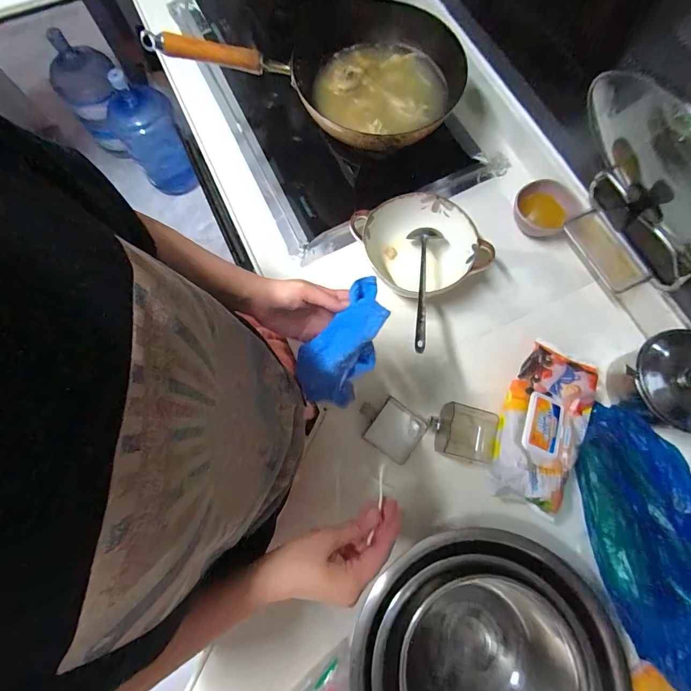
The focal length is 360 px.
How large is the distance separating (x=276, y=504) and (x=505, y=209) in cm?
67.0

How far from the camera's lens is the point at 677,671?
459 mm

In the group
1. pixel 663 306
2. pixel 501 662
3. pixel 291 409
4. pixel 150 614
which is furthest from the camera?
pixel 663 306

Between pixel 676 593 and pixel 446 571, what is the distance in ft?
0.98

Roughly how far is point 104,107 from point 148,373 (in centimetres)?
171.1

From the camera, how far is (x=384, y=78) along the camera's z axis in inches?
26.25

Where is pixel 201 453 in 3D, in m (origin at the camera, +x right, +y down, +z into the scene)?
(-0.109, 0.082, 0.270)

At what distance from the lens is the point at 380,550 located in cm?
35.1

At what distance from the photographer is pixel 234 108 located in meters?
0.80

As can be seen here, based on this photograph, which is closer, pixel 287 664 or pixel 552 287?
pixel 287 664

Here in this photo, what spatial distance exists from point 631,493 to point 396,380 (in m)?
0.37

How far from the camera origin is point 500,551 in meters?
0.49

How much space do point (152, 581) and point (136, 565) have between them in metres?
0.02

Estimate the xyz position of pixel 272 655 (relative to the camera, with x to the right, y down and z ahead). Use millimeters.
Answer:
(-107, 457, 524)

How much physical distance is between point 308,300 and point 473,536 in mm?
396

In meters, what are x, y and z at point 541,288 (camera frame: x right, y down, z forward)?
(0.372, -0.108, 0.675)

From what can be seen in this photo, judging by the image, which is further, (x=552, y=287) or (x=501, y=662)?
(x=552, y=287)

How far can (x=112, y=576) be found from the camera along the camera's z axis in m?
0.20

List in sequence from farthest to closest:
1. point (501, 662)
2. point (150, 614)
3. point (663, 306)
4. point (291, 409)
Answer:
point (663, 306) → point (501, 662) → point (291, 409) → point (150, 614)

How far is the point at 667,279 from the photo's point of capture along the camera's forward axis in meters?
0.58

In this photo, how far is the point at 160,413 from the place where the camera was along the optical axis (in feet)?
0.81

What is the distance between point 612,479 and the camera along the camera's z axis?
529mm

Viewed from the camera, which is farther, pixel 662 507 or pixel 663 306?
pixel 663 306
